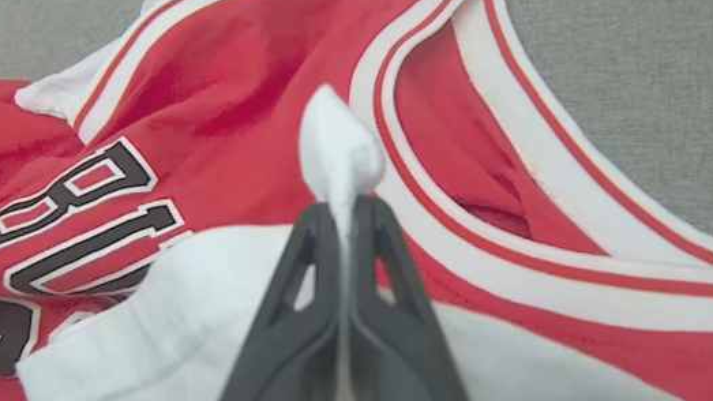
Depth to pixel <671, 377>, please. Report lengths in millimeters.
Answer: 165 mm
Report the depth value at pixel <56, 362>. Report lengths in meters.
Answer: 0.151 m
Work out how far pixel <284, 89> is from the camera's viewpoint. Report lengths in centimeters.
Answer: 24.7 cm
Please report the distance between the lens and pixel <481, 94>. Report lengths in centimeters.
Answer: 23.2 cm
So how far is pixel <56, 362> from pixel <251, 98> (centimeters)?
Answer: 12.1 cm
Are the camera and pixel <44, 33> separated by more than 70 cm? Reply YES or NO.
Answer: NO
